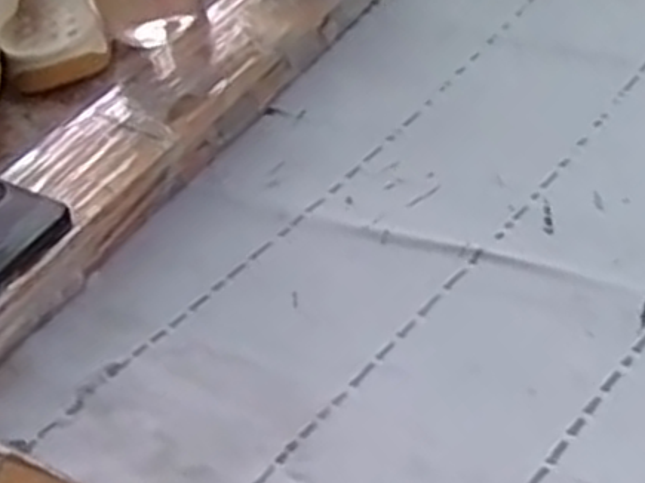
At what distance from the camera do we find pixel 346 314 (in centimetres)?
65.2

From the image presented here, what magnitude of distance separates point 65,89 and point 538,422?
0.43 metres

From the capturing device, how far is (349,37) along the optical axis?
89.4 centimetres

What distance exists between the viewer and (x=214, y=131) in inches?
30.20

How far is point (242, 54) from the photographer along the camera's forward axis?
30.90 inches

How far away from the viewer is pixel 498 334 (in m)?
0.62

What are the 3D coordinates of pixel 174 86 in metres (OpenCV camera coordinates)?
(-0.107, -0.116, 0.776)

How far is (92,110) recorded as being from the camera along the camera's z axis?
76.3 cm

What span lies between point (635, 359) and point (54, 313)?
36.6 centimetres

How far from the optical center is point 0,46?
30.92 inches

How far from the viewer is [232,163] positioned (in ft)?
2.59

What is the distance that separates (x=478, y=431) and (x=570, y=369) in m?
0.07

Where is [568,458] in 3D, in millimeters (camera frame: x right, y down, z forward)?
(131, 113, 550)

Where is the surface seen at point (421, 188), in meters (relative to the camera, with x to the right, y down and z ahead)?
(0.072, -0.038, 0.733)

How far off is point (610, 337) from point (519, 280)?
7.3 centimetres

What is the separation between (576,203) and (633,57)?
0.18m

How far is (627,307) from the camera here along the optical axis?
24.29 inches
